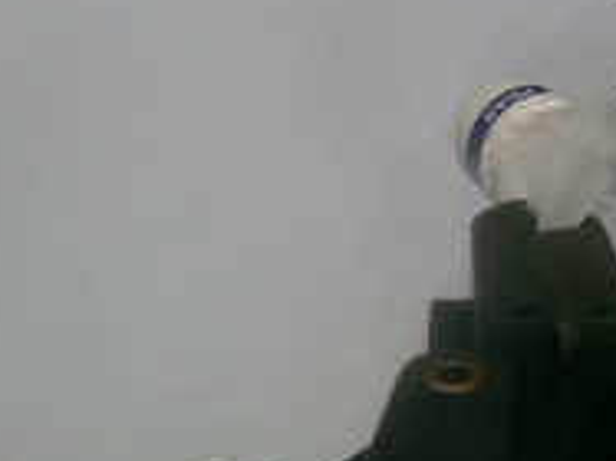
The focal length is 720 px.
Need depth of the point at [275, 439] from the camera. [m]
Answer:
0.331 metres.
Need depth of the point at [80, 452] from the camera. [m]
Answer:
0.314 metres.
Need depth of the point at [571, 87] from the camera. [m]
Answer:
0.456 metres.
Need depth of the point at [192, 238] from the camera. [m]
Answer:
0.359 metres.
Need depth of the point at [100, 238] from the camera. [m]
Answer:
0.350 metres.
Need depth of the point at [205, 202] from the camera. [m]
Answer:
0.368 metres.
